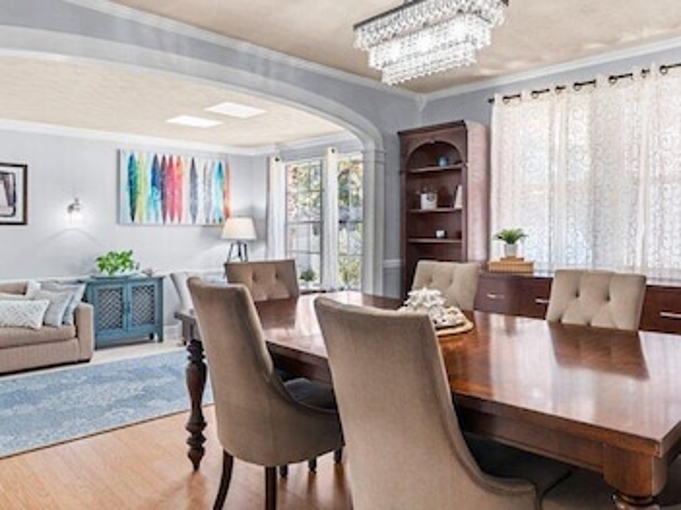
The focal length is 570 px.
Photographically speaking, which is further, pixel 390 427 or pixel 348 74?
pixel 348 74

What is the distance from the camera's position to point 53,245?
22.8 feet

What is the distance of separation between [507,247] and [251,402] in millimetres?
2795

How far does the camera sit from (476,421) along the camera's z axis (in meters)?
1.59

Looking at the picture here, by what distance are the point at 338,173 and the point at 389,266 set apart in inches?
96.8

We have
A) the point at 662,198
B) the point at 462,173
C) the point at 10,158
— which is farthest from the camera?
the point at 10,158

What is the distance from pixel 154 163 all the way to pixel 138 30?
4033 mm

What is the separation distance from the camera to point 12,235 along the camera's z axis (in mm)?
6720

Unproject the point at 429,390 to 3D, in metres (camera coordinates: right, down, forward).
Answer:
(0.24, 0.35, 1.47)

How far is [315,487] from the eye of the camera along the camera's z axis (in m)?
2.90

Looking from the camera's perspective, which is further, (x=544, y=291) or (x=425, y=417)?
(x=544, y=291)

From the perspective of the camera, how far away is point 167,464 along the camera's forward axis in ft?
10.7

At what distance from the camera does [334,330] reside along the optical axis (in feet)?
5.38

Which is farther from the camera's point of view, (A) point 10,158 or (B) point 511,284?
(A) point 10,158

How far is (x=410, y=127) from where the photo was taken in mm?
5330

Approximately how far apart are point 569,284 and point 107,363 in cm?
467

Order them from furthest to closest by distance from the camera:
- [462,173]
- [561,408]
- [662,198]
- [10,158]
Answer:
[10,158] > [462,173] > [662,198] > [561,408]

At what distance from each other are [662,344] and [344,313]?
1.35 metres

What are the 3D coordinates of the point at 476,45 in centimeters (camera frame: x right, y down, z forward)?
(55, -85, 224)

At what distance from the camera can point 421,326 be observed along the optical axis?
1430 millimetres

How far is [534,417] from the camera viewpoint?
4.61 ft

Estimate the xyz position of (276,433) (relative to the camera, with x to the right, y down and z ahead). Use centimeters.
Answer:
(-23, 68, 230)

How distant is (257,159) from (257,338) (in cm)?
642
